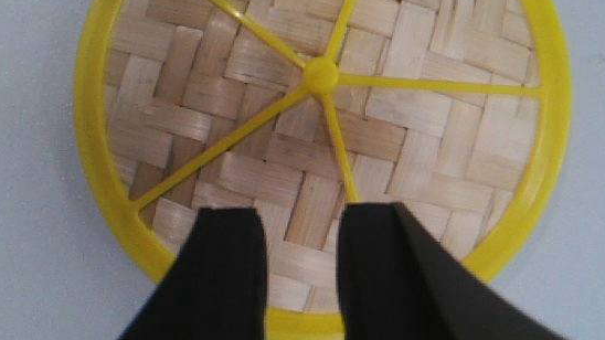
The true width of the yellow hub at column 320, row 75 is 0.6in.
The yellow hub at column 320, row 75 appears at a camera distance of 8.6in.
